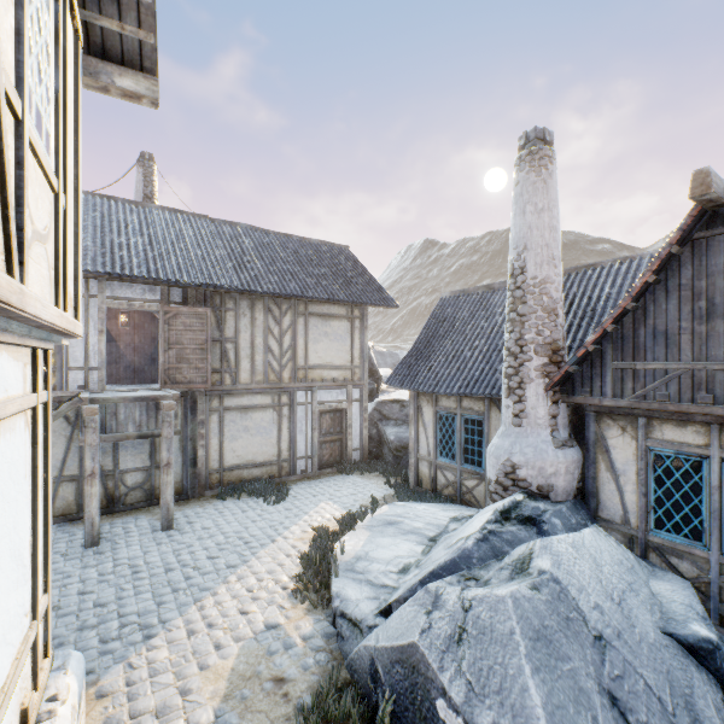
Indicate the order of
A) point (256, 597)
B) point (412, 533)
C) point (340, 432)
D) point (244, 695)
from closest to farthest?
point (244, 695) < point (256, 597) < point (412, 533) < point (340, 432)

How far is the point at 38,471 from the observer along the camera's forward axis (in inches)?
122

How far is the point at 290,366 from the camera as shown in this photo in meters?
12.4

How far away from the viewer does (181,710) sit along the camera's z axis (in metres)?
4.18

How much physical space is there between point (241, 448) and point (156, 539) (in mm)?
3611

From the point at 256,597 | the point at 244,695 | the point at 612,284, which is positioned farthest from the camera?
the point at 612,284

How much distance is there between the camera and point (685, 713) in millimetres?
3378

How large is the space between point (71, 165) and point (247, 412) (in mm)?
8736

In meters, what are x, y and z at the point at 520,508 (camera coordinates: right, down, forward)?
(2.44, 2.25, 5.92)

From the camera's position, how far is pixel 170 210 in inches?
512

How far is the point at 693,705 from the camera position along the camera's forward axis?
3.48 m

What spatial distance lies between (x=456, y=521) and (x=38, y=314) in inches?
312

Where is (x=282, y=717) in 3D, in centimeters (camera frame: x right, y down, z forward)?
(-84, 376, 408)

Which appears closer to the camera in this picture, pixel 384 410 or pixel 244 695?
pixel 244 695

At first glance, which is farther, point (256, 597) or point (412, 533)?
point (412, 533)

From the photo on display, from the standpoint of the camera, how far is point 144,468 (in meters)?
10.0

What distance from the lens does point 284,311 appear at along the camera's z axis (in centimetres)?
1229

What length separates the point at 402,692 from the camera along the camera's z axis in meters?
3.75

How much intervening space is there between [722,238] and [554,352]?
105 inches

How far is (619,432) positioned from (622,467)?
564mm

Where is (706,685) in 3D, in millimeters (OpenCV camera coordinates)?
(3397, 3195, 3779)

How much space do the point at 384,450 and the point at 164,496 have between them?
7.87 metres

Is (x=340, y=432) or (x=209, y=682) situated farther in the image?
(x=340, y=432)
